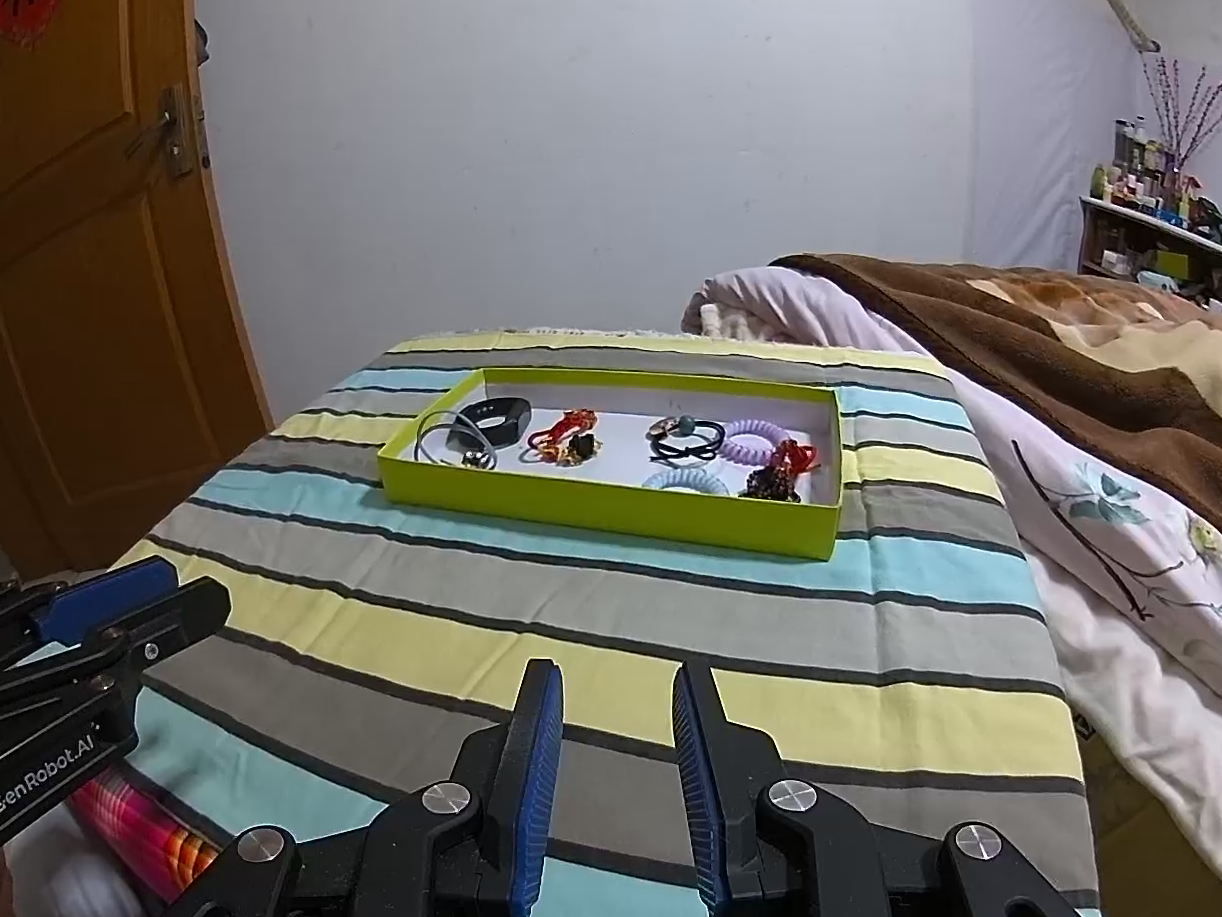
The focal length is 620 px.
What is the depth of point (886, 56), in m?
1.214
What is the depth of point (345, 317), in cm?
134.6
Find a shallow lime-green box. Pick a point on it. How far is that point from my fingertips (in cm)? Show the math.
Where the fingertips would meet: pixel (616, 695), depth: about 12.9 cm
Shallow lime-green box: pixel (606, 513), depth: about 33.7 cm
Ahead = object depth - fingertip depth = 33.7 - 12.9 = 20.8 cm
Right of the fingertips: about -0.4 cm
Down from the fingertips: about -4.3 cm
Total distance = sqrt(ahead^2 + right^2 + down^2) = sqrt(20.8^2 + (-0.4)^2 + (-4.3)^2) = 21.2 cm
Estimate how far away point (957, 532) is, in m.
0.316
